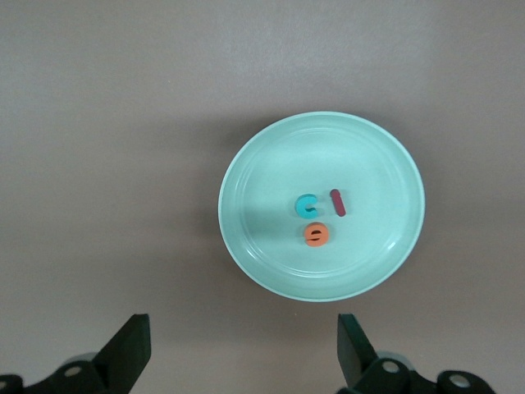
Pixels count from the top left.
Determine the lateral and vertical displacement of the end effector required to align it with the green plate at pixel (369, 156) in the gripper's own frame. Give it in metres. Right by 0.110 m, then up by 0.092 m.
